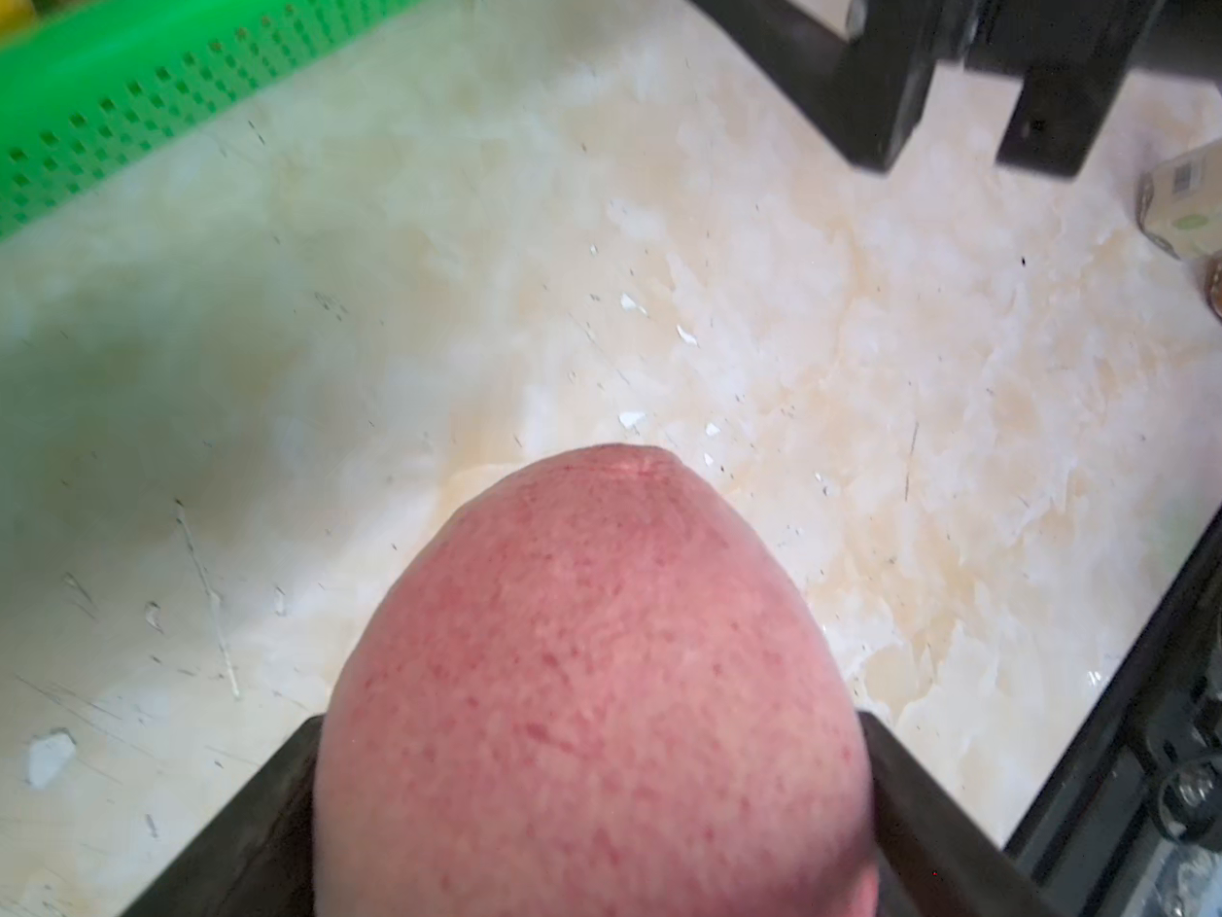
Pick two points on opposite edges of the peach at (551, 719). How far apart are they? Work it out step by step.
Actual size ~ 6.3 cm
Edge pixels: (326, 719), (855, 719)
Apparent size = 855 - 326 = 529 px
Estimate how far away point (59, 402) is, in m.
0.192
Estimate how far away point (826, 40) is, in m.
0.126
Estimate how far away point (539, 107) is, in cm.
25.8
